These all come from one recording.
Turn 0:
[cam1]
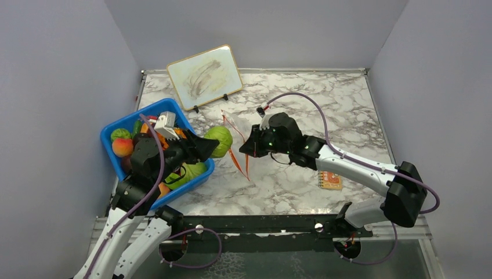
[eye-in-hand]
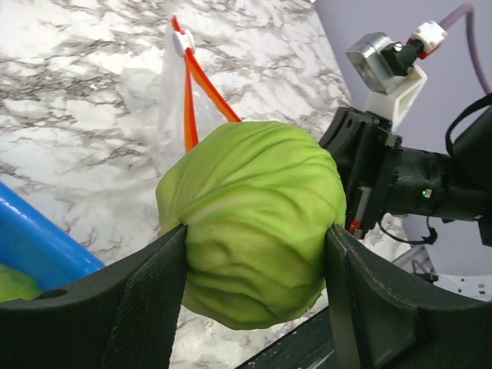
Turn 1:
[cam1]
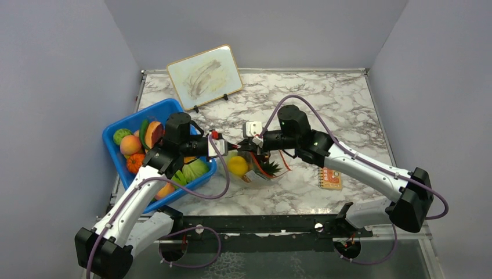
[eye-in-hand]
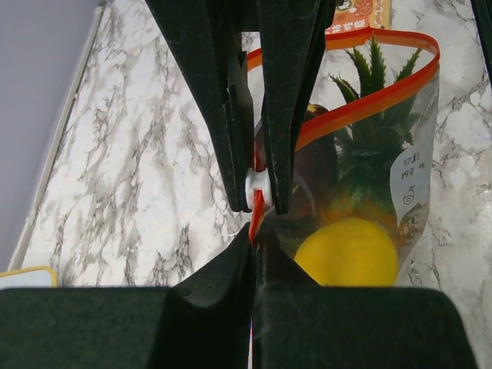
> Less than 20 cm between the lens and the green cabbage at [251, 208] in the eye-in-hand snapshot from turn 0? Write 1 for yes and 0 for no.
1
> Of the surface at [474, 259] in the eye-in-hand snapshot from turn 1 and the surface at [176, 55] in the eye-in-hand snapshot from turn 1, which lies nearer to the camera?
the surface at [176, 55] in the eye-in-hand snapshot from turn 1
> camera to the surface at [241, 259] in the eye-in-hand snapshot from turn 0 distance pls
About 12.0 cm from the camera.
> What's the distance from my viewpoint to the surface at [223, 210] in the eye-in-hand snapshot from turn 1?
I'd estimate 44.0 cm.
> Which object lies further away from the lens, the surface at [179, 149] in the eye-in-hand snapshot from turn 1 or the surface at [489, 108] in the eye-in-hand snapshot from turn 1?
The surface at [179, 149] in the eye-in-hand snapshot from turn 1 is the farther one.
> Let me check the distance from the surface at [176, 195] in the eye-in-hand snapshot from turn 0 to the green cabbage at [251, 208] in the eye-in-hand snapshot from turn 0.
3.9 cm
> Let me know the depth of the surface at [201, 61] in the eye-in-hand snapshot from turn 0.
Looks like 57.4 cm.
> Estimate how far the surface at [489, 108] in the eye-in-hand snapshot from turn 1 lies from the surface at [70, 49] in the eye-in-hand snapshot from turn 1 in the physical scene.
About 80.3 cm apart.
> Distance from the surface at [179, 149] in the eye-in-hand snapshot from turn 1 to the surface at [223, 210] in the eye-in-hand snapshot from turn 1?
Around 13.7 cm, point to point.
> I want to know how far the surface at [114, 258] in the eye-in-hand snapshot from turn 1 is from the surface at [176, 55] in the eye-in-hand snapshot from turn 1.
I'd say 45.5 cm.
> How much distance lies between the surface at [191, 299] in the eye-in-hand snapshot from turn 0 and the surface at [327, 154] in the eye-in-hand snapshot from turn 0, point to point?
It comes to 8.5 cm.
